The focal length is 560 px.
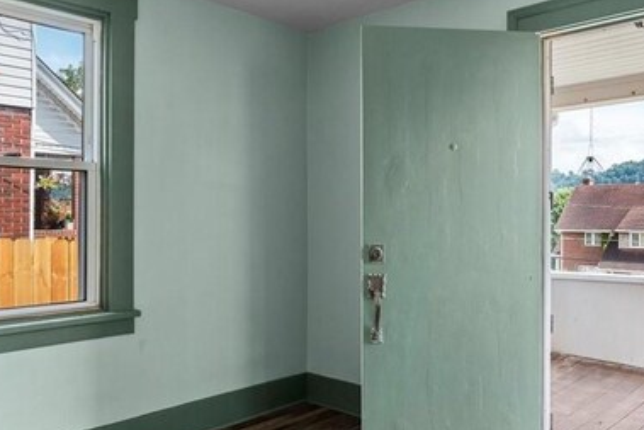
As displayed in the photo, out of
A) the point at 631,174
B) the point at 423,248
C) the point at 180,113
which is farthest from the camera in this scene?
the point at 631,174

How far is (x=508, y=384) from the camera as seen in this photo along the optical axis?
280cm

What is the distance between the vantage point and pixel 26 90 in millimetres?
2807

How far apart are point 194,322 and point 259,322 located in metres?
0.48

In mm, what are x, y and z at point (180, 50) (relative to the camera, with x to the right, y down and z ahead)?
(-805, -949, 3298)

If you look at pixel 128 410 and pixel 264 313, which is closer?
pixel 128 410

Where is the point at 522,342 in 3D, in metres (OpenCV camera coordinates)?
(1.02, 0.65, 2.81)

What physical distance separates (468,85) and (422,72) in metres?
0.24

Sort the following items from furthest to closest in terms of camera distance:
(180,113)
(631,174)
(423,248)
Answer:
(631,174) → (180,113) → (423,248)

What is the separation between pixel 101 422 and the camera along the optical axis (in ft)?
9.72

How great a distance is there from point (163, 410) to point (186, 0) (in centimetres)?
234

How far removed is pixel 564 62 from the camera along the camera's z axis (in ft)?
14.1

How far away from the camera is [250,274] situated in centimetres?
365

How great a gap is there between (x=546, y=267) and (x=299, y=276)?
5.64 ft

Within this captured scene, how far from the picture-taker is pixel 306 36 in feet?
13.1

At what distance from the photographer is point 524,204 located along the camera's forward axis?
2.81 meters

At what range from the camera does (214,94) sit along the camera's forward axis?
136 inches

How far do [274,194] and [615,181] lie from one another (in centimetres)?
323

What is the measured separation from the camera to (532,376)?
2.82m

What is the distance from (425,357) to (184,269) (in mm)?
1470

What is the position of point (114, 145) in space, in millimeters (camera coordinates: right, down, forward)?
(-1073, -363, 3006)

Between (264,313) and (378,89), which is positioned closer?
(378,89)
